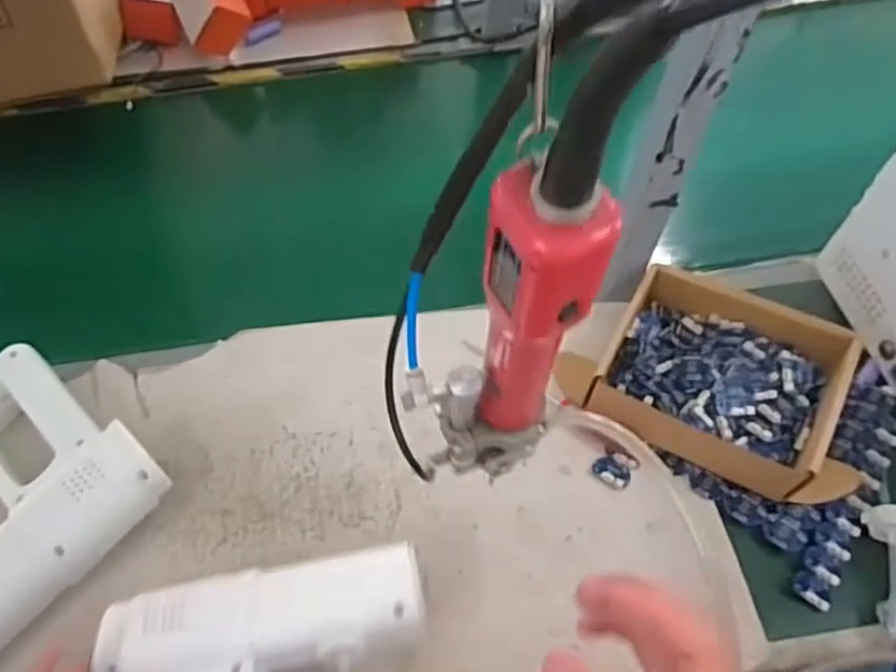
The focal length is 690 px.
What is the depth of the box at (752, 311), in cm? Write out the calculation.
Edge pixels: (556, 364), (862, 480)
Physical size ≈ 26.4 cm
Size in pixels = sqrt((862 - 556)^2 + (480 - 364)^2) = 327 px
Depth = focal length * physical size / size in pixels = 690 * 26.4 / 327 = 55.7 cm
